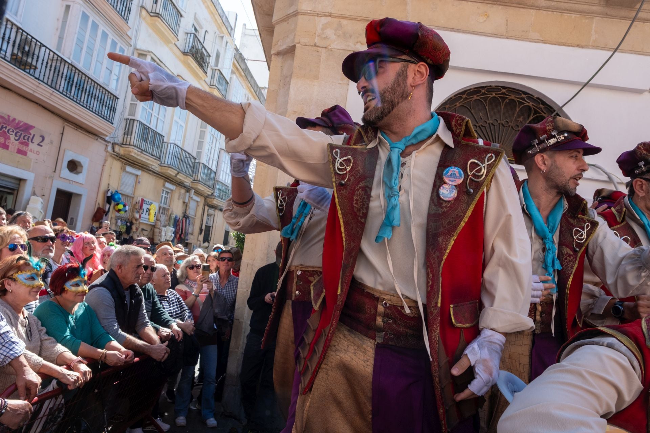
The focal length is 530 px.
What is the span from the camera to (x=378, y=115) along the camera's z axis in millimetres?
2256

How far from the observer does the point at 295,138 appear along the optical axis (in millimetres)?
2086

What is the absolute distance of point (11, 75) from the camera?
13.4 metres

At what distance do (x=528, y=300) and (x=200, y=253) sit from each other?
6443mm

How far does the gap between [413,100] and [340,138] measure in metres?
0.36

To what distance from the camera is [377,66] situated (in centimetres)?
231

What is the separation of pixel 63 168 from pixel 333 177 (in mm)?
16606

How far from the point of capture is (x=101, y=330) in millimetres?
4137

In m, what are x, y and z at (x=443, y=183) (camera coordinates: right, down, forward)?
(0.46, -0.13, 2.09)

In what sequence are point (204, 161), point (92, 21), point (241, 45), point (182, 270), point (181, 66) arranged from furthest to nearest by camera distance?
1. point (241, 45)
2. point (204, 161)
3. point (181, 66)
4. point (92, 21)
5. point (182, 270)

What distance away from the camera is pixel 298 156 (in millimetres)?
2125

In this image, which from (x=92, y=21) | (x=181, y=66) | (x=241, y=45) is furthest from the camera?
(x=241, y=45)

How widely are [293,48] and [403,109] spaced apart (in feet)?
13.1

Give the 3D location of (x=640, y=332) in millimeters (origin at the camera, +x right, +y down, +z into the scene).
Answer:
(812, 299, 1378)

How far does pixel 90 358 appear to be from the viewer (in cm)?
379

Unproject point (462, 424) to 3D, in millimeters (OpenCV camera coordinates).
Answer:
(526, 793, 2037)

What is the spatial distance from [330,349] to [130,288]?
316cm

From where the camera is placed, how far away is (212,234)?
3366cm

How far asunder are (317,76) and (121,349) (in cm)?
333

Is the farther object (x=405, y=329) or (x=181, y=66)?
(x=181, y=66)

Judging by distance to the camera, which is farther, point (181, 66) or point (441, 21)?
point (181, 66)

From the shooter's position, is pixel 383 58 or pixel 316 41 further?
pixel 316 41

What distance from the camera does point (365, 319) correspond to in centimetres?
208
